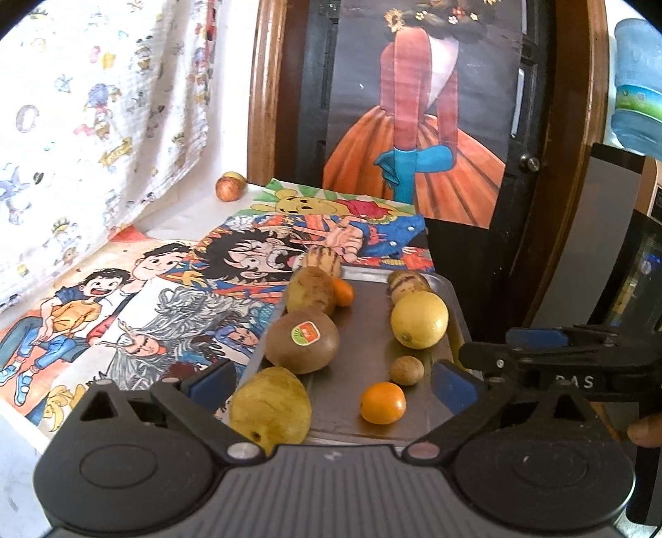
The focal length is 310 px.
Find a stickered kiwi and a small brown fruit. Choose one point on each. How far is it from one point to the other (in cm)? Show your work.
Stickered kiwi: pixel (302, 341), depth ≈ 23.1 cm
Small brown fruit: pixel (406, 370), depth ≈ 23.9 cm
Gap across the image ≈ 8.7 cm
Depth gap = 23.9 - 23.1 = 0.8 cm
Total distance = √(gap across the image² + depth gap²) = √(8.7² + 0.8²) = 8.7 cm
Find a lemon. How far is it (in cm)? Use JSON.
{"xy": [419, 320], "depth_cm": 26.7}
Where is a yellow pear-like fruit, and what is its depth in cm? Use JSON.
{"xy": [270, 403], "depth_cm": 16.8}
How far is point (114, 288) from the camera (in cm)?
32.6
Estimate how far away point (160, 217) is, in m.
0.52
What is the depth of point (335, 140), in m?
0.87
